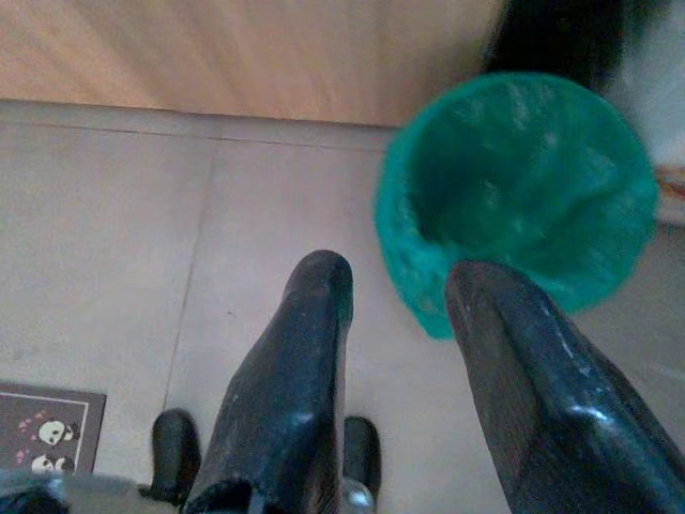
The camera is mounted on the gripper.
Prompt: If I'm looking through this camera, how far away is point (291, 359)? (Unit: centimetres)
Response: 6.1 centimeters

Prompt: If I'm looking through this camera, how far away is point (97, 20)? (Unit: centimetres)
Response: 52.0 centimeters

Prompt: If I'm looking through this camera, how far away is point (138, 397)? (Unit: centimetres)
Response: 65.7 centimeters

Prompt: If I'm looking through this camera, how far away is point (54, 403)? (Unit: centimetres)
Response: 66.2 centimeters

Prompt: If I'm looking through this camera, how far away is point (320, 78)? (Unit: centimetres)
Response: 58.5 centimeters

